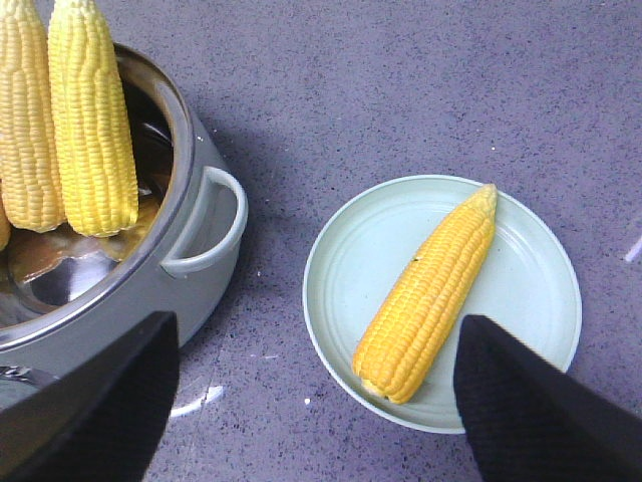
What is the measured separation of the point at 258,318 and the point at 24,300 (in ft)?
0.599

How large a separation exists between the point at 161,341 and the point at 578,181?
0.413m

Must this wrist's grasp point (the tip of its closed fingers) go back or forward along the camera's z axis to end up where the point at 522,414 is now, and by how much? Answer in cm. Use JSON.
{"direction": "back", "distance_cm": 3.2}

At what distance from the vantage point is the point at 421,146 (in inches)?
18.20

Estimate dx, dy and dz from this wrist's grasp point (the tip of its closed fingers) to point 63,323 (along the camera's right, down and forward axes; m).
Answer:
(-0.141, 0.024, 0.153)

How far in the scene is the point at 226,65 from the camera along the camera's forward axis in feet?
1.763

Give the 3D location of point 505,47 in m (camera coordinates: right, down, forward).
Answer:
(0.184, -0.179, 0.510)

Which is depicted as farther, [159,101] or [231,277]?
[231,277]

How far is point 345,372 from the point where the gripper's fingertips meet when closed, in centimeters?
24.1

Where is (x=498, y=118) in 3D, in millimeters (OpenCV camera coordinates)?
(162, -98, 467)

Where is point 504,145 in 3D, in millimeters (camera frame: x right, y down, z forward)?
(163, -72, 453)

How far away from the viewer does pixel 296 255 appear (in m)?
0.423

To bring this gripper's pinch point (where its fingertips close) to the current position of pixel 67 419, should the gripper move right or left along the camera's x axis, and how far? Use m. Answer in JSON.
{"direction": "left", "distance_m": 0.037}

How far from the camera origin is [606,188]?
42.3cm

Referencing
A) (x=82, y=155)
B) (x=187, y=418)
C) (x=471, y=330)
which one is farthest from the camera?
(x=187, y=418)

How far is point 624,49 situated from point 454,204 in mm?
255

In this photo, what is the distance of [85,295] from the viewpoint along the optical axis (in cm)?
27.8

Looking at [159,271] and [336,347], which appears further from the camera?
[336,347]

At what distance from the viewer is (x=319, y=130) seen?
1.593 feet

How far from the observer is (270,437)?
1.176ft

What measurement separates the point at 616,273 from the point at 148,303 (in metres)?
0.342

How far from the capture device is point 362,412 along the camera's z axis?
1.177 ft

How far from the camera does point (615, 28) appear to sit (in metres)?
0.508

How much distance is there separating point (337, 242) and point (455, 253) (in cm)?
9.7

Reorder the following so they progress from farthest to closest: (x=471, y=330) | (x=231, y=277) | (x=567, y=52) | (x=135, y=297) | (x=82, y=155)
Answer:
1. (x=567, y=52)
2. (x=231, y=277)
3. (x=82, y=155)
4. (x=135, y=297)
5. (x=471, y=330)

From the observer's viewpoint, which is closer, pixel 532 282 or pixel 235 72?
pixel 532 282

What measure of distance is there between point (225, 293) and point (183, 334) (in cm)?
6.5
